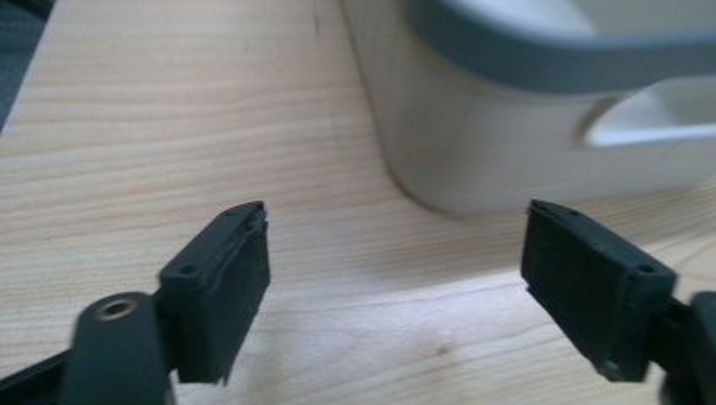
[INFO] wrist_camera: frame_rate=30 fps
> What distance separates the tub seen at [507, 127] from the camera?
11.3 cm.
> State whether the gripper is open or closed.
The gripper is open.
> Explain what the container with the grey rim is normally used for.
It is normally used for holding or storing things.
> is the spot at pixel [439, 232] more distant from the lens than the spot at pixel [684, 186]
No.
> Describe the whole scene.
A pale container with a grey rim and a cut-out in its side stands on a light wood-grain surface, partly out of view at the upper right. Two dark gripper fingers reach in from the lower left and lower right, with nothing between them but the bare surface.
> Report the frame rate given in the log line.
30 fps
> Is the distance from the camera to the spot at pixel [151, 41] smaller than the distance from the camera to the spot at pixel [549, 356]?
No.
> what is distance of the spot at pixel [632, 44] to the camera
8.7 cm.
